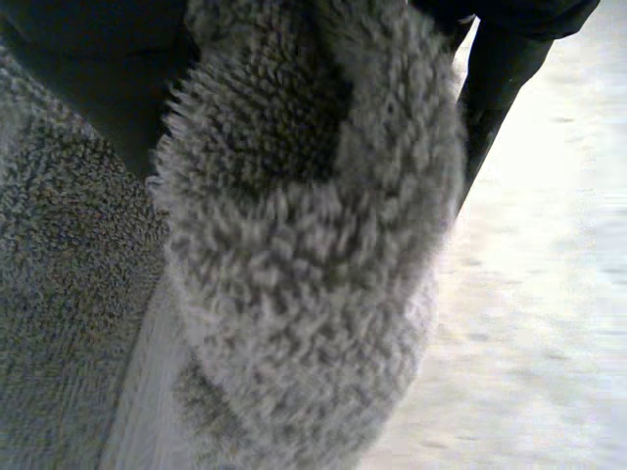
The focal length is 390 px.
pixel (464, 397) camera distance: 48.7 cm.
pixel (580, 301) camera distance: 56.5 cm.
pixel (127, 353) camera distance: 47.5 cm.
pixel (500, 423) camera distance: 47.6 cm.
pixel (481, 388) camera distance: 49.4 cm.
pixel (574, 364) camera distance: 52.0 cm.
